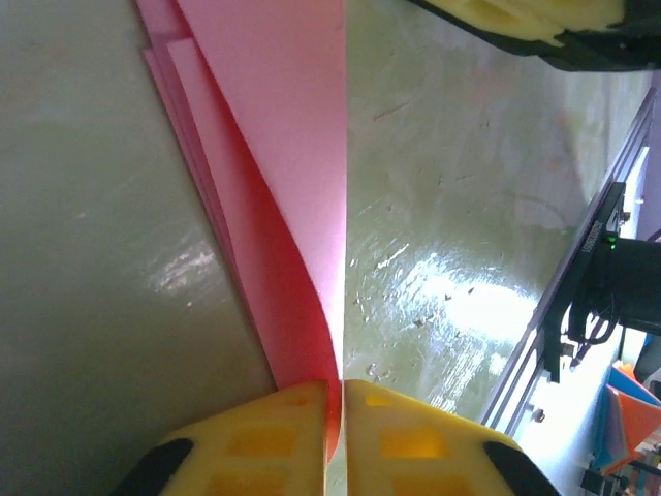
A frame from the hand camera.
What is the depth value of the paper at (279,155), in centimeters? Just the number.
7.5
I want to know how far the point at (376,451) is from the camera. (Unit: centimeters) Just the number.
6.3
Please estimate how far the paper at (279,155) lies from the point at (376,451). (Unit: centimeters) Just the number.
5.3
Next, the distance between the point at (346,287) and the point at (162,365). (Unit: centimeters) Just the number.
4.7
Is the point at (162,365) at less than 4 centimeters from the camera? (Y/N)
N.
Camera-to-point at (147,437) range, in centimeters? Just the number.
6.7
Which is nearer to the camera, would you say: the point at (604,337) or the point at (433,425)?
point at (433,425)
